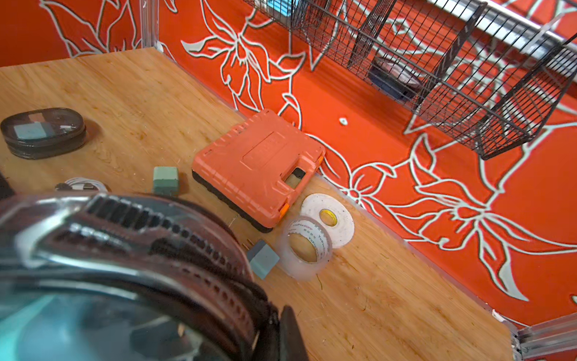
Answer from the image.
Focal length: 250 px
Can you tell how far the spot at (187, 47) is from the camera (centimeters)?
70.0 centimeters

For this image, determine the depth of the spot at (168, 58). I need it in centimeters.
71.1 centimeters

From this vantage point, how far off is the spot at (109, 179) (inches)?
16.1 inches

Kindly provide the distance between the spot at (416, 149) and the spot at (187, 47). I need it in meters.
0.660 meters

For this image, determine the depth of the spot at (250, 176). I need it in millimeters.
460 millimeters

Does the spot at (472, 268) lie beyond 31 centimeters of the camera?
yes

